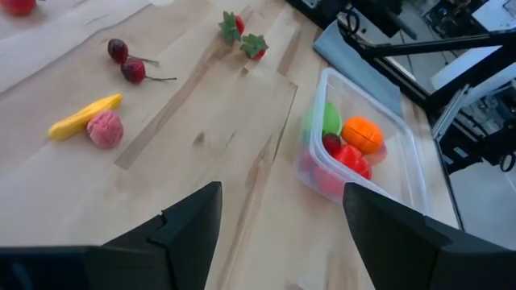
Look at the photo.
Query: The dark red berry located at (117, 47) vs. the strawberry located at (253, 47) — which is nearer the gripper?
Result: the dark red berry
